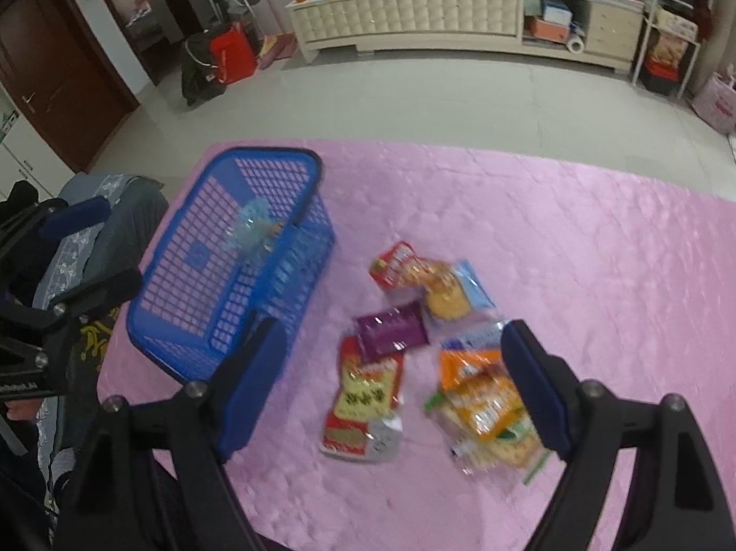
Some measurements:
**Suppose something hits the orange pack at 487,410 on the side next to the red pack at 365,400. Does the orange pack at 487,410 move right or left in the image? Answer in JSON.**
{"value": "right"}

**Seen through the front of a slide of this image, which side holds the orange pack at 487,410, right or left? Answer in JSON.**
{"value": "right"}

